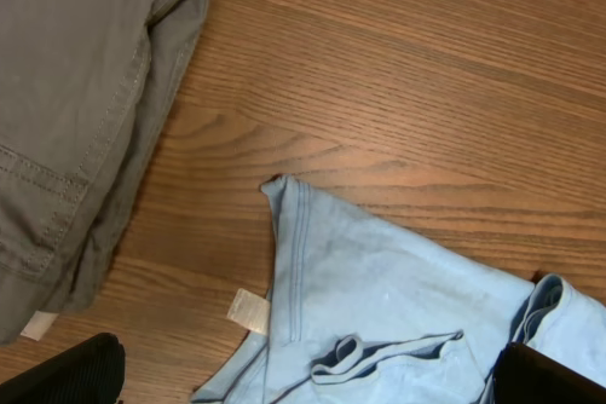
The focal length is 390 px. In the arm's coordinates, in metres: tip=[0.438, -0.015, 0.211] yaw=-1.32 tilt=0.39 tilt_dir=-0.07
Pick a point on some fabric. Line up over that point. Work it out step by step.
Fabric: pixel (53, 71)
Where the gripper would land: (276, 238)
Error right in the picture ≈ -0.115 m
Error up in the picture ≈ 0.098 m
Picture right, in the arm's axes = (cos(yaw), sin(yaw)) = (cos(-1.32), sin(-1.32)) = (0.248, -0.969)
Picture up, in the arm's axes = (-sin(yaw), cos(yaw)) = (0.969, 0.248)
Move = error right * picture right + error up * picture up = -0.115 * (0.248, -0.969) + 0.098 * (0.969, 0.248) = (0.066, 0.136) m
Target = tip + move = (0.438, -0.015) + (0.066, 0.136) = (0.504, 0.121) m
Length of the move = sqrt(0.066^2 + 0.136^2) = 0.151 m
Lined up already (within 0.02 m)? 0.151 >= 0.02, so no
